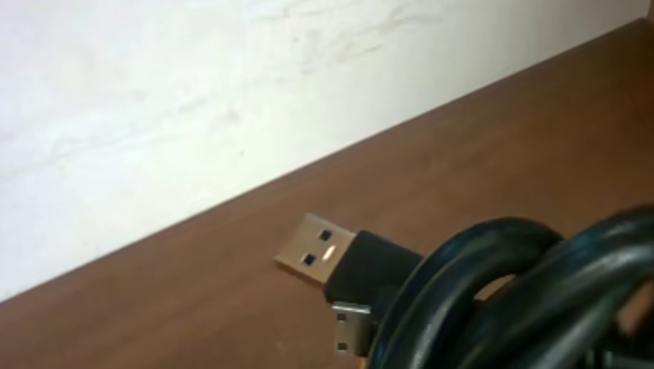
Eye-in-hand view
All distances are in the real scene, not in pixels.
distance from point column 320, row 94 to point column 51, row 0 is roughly 0.256 meters
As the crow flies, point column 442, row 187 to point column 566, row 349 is 0.538 meters.
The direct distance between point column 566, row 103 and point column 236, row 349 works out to 0.494 meters.
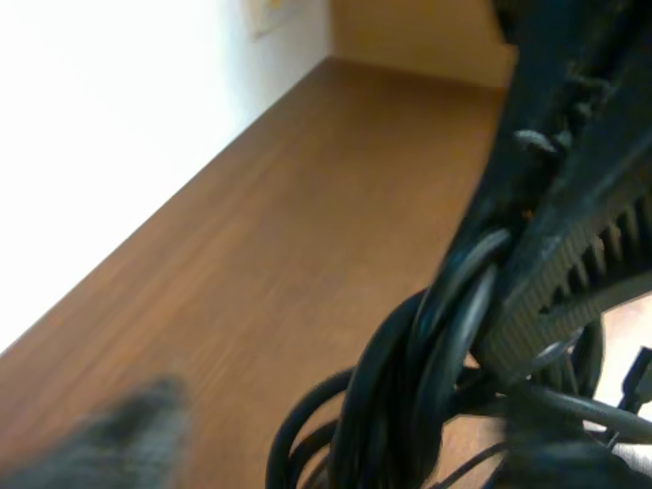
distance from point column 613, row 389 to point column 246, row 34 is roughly 0.698 meters
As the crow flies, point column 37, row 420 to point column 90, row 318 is 0.123 meters.
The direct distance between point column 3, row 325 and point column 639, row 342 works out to 0.713 meters.
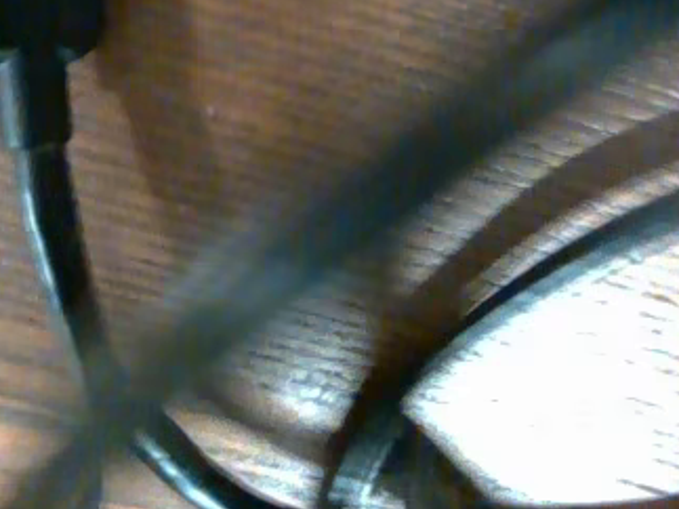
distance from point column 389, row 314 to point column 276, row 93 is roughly 0.032 meters
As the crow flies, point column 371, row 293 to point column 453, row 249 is 0.012 meters.
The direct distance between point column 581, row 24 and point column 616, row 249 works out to 0.029 meters.
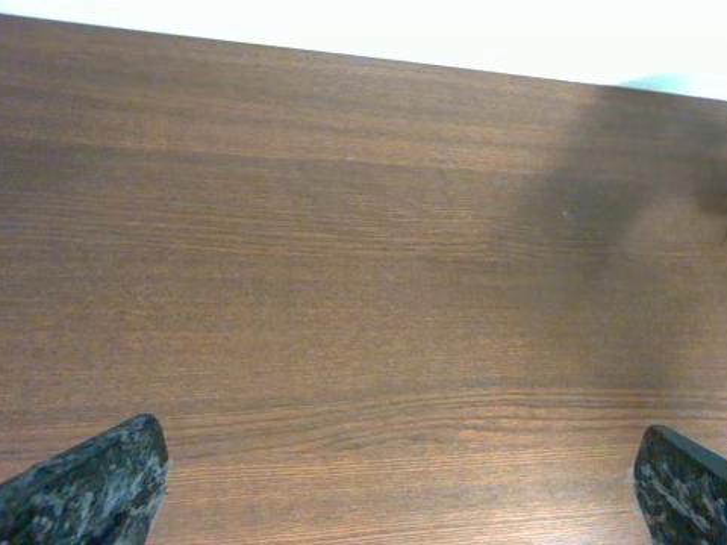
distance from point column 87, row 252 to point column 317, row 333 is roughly 0.202 meters
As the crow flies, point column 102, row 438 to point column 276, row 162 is 0.430 meters.
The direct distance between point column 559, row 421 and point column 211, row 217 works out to 0.362 meters.
